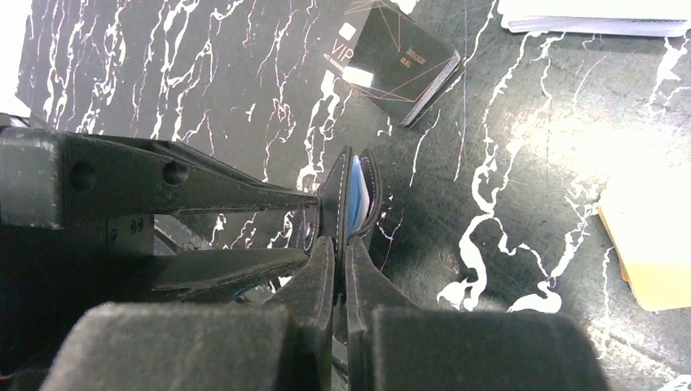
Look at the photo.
Q1. Which object, the spot at pixel column 173, row 26 or the spot at pixel column 321, row 56, has more distance to the camera?
A1. the spot at pixel column 173, row 26

